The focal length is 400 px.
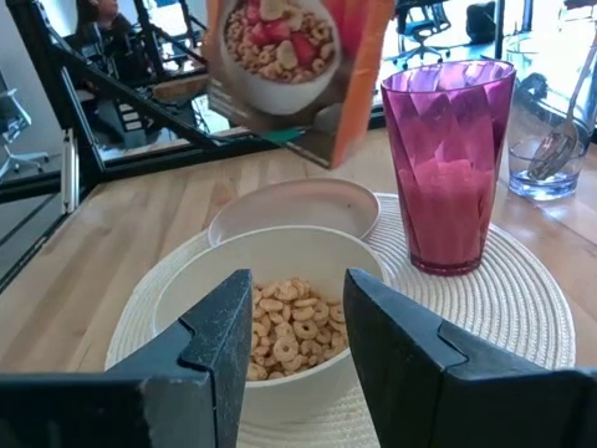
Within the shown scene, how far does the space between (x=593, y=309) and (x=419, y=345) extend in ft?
0.783

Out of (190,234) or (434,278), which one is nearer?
(434,278)

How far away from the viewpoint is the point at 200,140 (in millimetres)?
585

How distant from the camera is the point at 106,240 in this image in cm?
39.9

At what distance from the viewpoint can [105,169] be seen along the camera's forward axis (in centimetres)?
59.5

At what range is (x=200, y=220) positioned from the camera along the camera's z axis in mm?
397

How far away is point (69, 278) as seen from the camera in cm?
35.4

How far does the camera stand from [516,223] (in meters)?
0.314

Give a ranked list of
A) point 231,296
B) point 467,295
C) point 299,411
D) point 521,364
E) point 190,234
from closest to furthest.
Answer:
point 521,364 < point 231,296 < point 299,411 < point 467,295 < point 190,234

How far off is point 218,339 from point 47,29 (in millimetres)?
638

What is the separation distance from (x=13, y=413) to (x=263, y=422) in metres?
0.205

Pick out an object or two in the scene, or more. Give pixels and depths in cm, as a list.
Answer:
- cereal bowl [284, 326]: 24.3 cm

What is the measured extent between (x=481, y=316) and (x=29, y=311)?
0.351 meters

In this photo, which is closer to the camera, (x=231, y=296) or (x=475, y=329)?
(x=231, y=296)

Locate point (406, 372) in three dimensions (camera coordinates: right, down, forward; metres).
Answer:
(0.019, 0.027, 0.072)

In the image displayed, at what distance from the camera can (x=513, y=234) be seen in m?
0.305

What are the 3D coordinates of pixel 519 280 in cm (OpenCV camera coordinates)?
(14.6, 3.7, 26.9)

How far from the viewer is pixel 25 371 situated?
27.4cm
